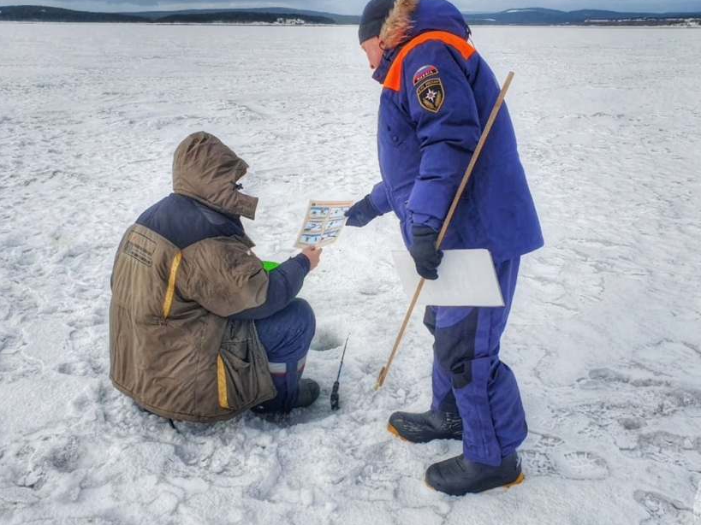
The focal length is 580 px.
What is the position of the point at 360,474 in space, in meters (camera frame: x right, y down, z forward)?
(0.04, 0.87, 2.41)

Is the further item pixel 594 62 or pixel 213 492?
pixel 594 62

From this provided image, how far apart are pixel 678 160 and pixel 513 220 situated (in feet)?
20.1

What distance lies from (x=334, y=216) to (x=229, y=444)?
1.13 meters

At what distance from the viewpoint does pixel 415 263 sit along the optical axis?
82.3 inches

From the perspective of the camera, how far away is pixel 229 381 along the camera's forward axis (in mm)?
2465

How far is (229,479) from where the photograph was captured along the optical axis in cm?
235

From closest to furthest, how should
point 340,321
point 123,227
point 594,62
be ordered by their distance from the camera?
point 340,321 < point 123,227 < point 594,62

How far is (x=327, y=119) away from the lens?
964 centimetres

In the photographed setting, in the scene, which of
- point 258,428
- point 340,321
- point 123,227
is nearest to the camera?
point 258,428

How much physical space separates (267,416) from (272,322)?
524 millimetres

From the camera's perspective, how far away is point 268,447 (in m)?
2.52

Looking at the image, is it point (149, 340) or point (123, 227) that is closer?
point (149, 340)

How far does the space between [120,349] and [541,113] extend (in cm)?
930

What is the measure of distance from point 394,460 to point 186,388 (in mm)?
922

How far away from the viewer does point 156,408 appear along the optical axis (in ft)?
8.09

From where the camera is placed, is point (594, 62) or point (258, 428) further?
point (594, 62)

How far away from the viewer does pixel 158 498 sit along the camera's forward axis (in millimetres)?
2239

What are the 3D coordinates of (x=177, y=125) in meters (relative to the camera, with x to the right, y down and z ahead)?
(-2.68, -2.13, 8.99)

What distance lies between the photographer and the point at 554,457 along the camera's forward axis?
248cm

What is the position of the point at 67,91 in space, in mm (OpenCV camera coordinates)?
(-5793, -3513, 11868)

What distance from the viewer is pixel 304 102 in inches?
440

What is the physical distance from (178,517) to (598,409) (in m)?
1.92
